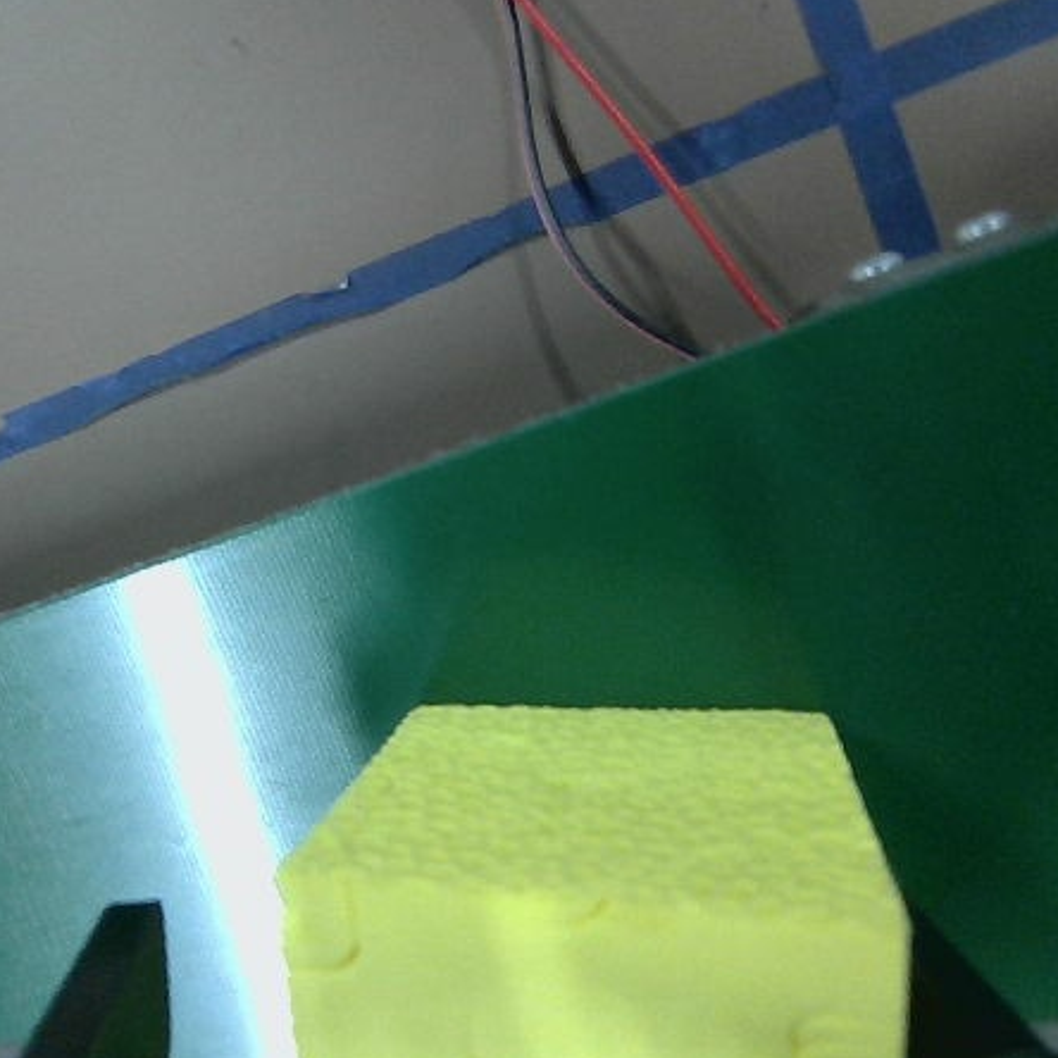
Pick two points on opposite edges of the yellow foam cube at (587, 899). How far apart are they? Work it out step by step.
True size ≈ 6.2 cm
Edge pixels: (284, 899), (899, 899)
Apparent size = 899 − 284 = 615 px
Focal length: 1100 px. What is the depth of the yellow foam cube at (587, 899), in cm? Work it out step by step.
Depth = focal length × true size ÷ apparent size = 1100 × 6.2 ÷ 615 = 11.1 cm
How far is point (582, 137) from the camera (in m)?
0.222
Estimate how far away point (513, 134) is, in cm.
22.5
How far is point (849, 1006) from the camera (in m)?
0.105
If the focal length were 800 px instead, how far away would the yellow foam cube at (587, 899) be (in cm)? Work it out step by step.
Depth = focal length × true size ÷ apparent size = 800 × 6.2 ÷ 615 = 8.1 cm
